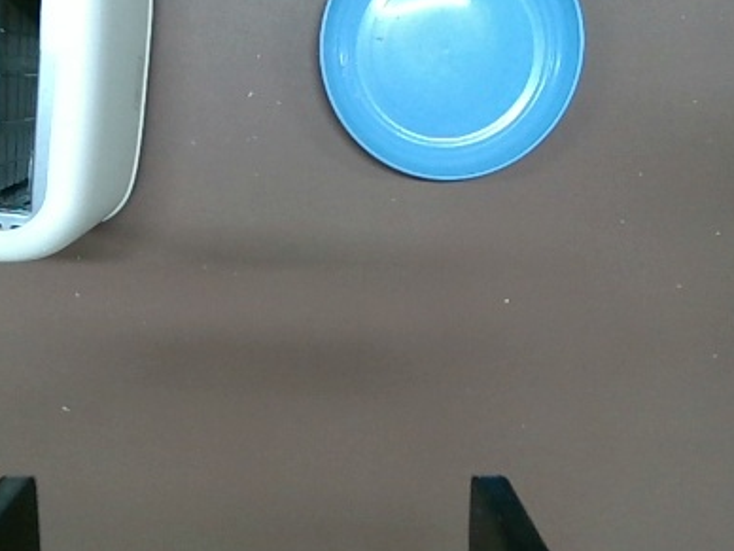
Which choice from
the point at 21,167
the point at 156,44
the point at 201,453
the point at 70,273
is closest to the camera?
the point at 21,167

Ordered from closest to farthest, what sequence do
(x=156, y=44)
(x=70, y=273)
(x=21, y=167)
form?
(x=21, y=167) < (x=156, y=44) < (x=70, y=273)

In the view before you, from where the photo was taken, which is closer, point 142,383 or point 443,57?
point 443,57

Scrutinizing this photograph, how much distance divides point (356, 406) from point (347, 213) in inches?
6.59

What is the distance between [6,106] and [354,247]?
0.285 m

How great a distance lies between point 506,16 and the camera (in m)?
0.555

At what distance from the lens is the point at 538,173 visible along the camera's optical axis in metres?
0.602

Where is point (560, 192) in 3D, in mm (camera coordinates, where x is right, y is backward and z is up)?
(157, -609, 69)

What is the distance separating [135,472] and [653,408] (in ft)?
1.487

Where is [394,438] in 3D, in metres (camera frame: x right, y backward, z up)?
(0.022, -0.649, -0.139)

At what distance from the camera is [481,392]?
648 millimetres

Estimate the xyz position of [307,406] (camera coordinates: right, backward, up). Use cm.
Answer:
(-5.2, -63.1, -11.0)

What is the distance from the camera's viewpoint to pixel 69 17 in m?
0.378

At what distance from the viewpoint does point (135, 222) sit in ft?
1.873

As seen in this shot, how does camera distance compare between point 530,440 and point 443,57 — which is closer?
point 443,57

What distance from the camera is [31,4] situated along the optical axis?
0.416 m

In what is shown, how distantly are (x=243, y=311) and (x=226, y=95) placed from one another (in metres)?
0.175

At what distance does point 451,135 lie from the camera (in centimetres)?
57.6

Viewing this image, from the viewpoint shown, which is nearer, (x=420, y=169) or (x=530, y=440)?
(x=420, y=169)

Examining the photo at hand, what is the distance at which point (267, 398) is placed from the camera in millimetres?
625

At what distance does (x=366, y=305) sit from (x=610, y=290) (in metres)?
0.206

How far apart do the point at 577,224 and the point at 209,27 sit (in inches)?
13.26

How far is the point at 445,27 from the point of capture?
55.3 centimetres
